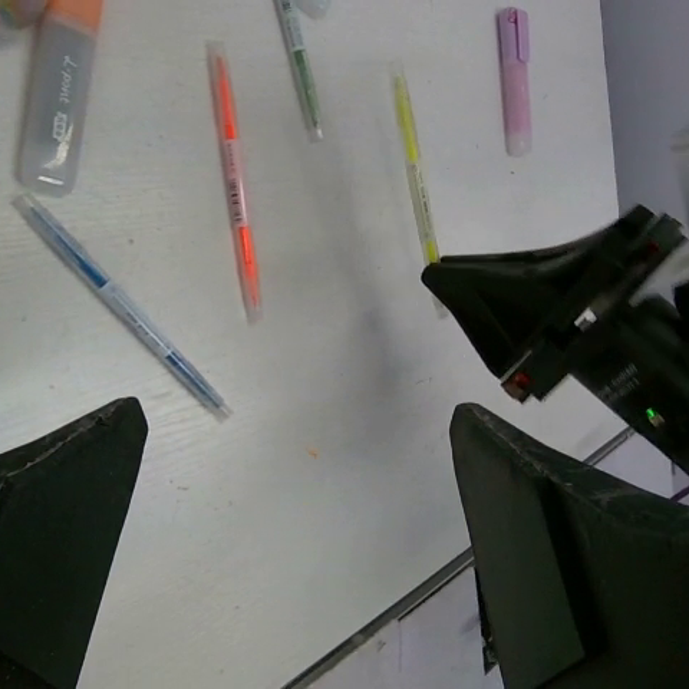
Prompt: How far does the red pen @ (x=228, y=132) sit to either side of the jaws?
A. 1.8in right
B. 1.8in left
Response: B.

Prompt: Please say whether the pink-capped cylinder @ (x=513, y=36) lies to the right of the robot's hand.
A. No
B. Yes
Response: B.

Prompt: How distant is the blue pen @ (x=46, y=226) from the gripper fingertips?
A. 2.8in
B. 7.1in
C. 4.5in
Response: B.

